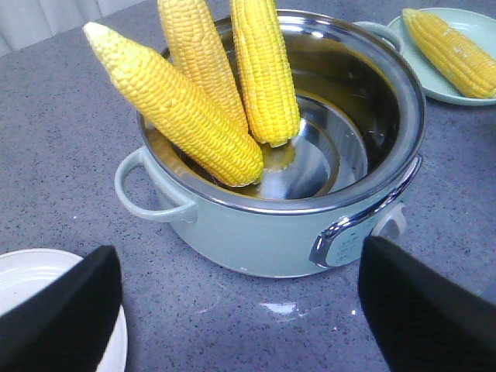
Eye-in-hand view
Would lining up on the pot at column 256, row 240 mean heading right? Yes or no?
=> yes
How far away does the pot at column 256, row 240 sit from the point where this was shot (metres)?
=> 0.287 metres
